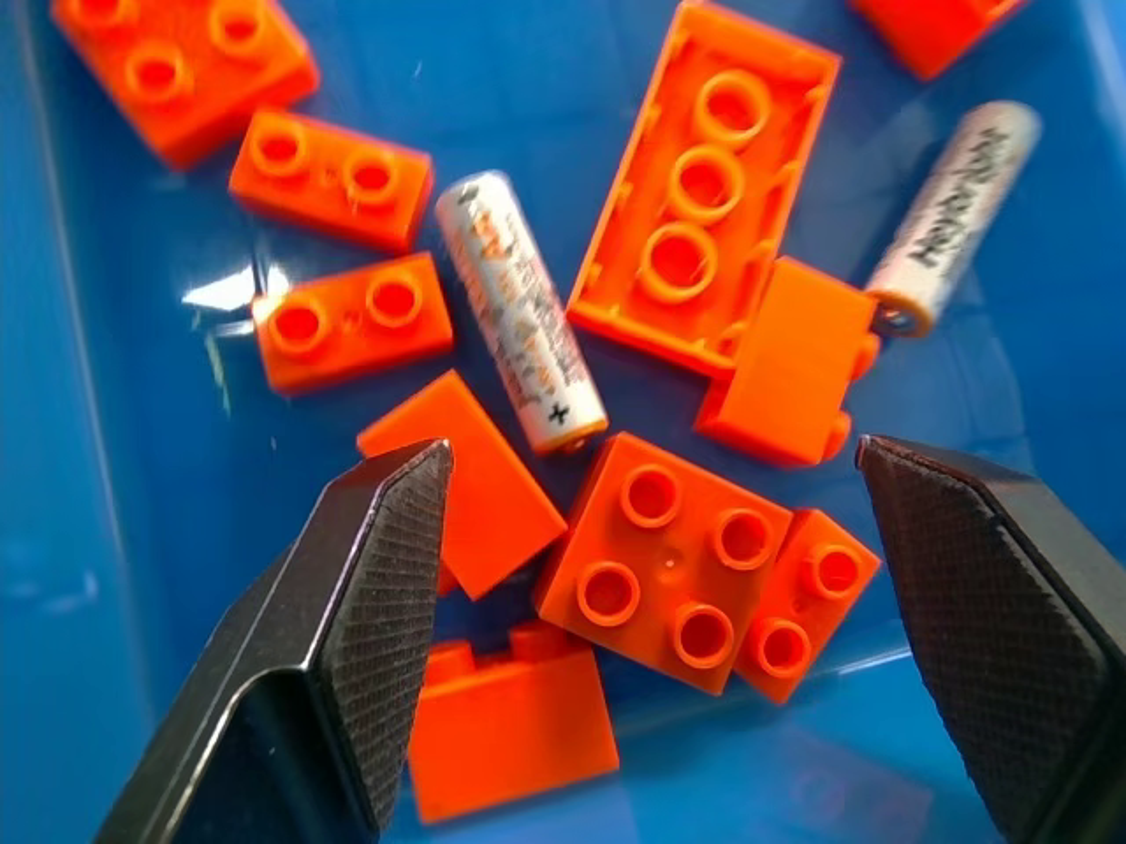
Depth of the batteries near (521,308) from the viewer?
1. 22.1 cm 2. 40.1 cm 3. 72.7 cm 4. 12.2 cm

4

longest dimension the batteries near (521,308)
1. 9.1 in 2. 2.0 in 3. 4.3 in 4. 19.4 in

2

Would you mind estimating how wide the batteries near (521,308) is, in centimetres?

1.5 cm

